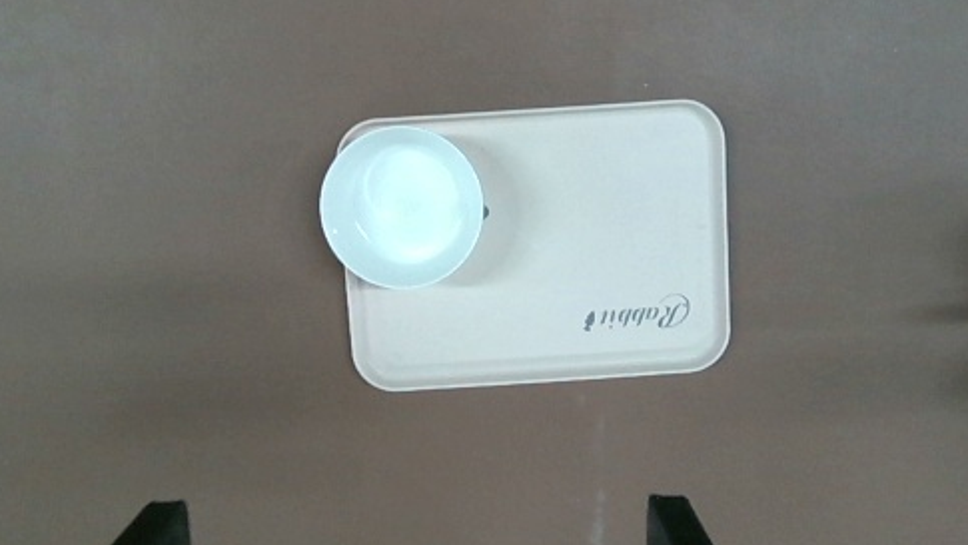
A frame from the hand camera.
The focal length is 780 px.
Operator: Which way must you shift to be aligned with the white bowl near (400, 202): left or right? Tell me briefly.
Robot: The answer is left.
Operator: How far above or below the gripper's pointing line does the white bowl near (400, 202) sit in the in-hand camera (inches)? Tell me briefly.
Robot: Around 1.5 inches up, I think.
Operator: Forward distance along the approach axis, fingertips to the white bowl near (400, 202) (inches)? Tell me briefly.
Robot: The white bowl near (400, 202) is 17.3 inches ahead.
